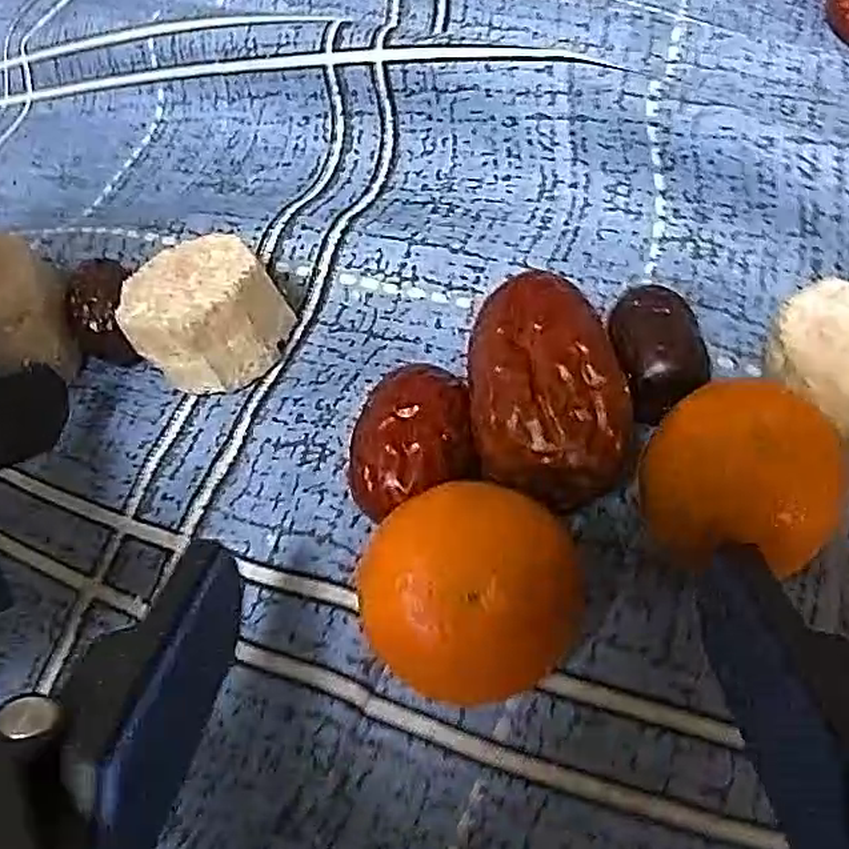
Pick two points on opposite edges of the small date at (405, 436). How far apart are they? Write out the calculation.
Physical size ≈ 2.3 cm
Opposite edges: (348, 464), (469, 406)
Size in pixels = √((469 − 348)² + (464 − 406)²) = 134 px
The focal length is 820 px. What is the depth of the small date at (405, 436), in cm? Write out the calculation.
Distance = focal length × physical size / size in pixels = 820 × 2.3 / 134 = 14.1 cm
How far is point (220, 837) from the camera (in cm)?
11.0
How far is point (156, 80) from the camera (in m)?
0.239
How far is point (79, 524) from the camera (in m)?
0.152
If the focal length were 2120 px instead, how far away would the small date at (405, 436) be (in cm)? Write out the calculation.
Distance = focal length × physical size / size in pixels = 2120 × 2.3 / 134 = 36.4 cm
